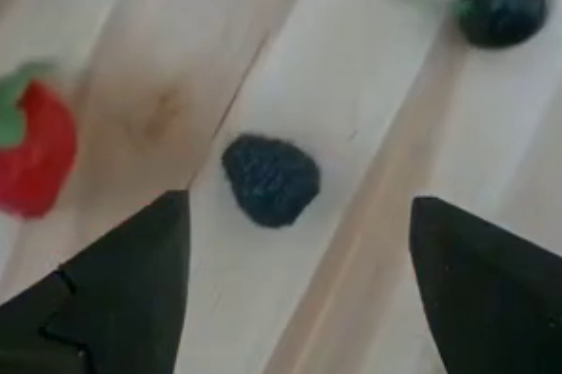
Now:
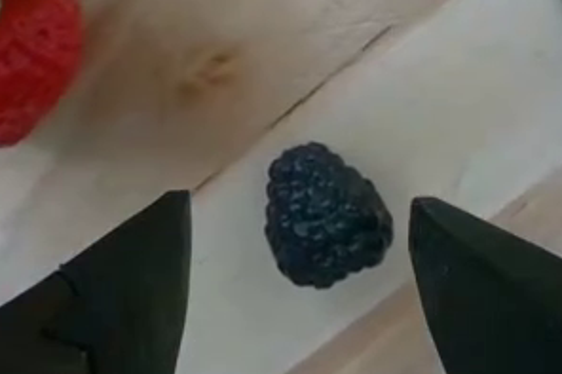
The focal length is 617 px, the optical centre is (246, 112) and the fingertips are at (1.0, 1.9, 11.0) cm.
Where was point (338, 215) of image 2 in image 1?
[277, 170]
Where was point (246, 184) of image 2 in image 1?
[216, 176]
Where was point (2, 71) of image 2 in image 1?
[36, 156]
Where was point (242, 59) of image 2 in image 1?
[179, 94]
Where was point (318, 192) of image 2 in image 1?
[257, 162]
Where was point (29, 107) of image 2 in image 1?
[54, 181]
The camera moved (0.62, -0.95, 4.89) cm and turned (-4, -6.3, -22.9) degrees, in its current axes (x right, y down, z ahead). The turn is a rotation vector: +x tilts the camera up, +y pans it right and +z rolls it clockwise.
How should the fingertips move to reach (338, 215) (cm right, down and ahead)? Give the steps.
Same point in image 1: (277, 170)
Lens distortion: small
Corrected for the turn = (277, 170) rotated by (4, 6.3, 22.9) degrees = (327, 149)
Parallax in y = 149 - 215 = -66 px
Pixels from centre = 149 - 112 = 37 px
Depth = (focal length * move down - pixels from centre * move ahead) / parallax = (617 * (-0.95) - 37 * 4.89) / (-66) = (-586.15 - 180.93) / (-66) = -767.08 / (-66) = 11.6 cm
Right of the camera = (x - centre x) * depth / focal length = (338 - 246) * 11.6 / 617 = 1.7 cm
Down from the camera = (y - centre y) * depth / focal length = (215 - 112) * 11.6 / 617 = 1.9 cm
From the fingertips = (right, down, depth) - fingertips = (1.7, 1.9, 11.6) - (1.0, 1.9, 11.0) = (0.7, 0.0, 0.6) cm
Is that point where the fingertips would close? maybe
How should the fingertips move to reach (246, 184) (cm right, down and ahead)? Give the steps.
Same point in image 1: (216, 176)
Lens distortion: small
Corrected for the turn = (216, 176) rotated by (4, 6.3, 22.9) degrees = (268, 130)
Parallax in y = 130 - 184 = -54 px
Pixels from centre = 130 - 112 = 18 px
Depth = (focal length * move down - pixels from centre * move ahead) / parallax = (617 * (-0.95) - 18 * 4.89) / (-54) = (-586.15 - 88.02) / (-54) = -674.17 / (-54) = 12.5 cm
Right of the camera = (x - centre x) * depth / focal length = (246 - 246) * 12.5 / 617 = 0.0 cm
Down from the camera = (y - centre y) * depth / focal length = (184 - 112) * 12.5 / 617 = 1.5 cm
From the fingertips = (right, down, depth) - fingertips = (0.0, 1.5, 12.5) - (1.0, 1.9, 11.0) = (-1.0, -0.4, 1.5) cm
Is that point where the fingertips would close? no
